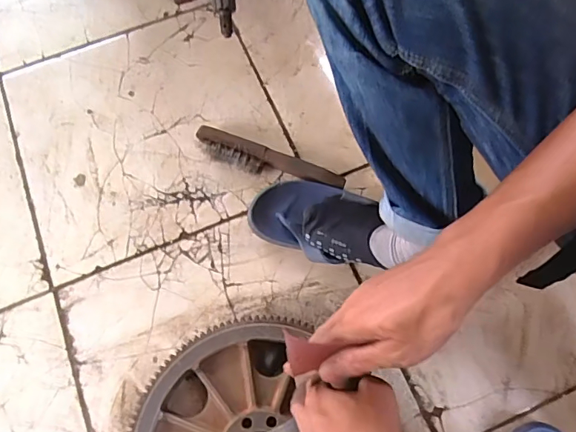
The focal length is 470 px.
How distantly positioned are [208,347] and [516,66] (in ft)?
1.49

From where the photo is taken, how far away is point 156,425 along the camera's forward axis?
556mm

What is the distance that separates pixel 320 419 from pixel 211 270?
35.4 cm

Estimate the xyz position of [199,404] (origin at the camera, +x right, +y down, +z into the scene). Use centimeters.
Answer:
(-11.6, 24.7, 60.6)

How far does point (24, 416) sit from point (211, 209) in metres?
0.37

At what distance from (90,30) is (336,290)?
61.8 cm

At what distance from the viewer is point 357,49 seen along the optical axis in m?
0.34

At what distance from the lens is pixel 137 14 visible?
829mm

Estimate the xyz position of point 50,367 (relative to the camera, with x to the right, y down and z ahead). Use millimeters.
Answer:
(-319, 204, 629)

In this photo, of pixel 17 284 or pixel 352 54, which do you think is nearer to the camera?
pixel 352 54

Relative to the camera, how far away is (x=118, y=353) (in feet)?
2.08

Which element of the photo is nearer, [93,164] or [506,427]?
[506,427]

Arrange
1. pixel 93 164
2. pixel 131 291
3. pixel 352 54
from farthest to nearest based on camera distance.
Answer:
pixel 93 164, pixel 131 291, pixel 352 54

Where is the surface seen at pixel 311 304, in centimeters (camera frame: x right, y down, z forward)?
(3.3, 12.4, 64.9)

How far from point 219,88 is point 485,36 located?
52.6 cm

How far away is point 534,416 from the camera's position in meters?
0.59

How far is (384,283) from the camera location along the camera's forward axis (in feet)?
1.10

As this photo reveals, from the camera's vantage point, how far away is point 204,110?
2.496 feet

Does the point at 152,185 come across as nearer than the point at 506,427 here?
No

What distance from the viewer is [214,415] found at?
0.57 m

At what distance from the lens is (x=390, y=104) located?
37.8 cm

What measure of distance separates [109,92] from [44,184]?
0.18 m

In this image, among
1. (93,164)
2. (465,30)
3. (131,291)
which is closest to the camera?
(465,30)
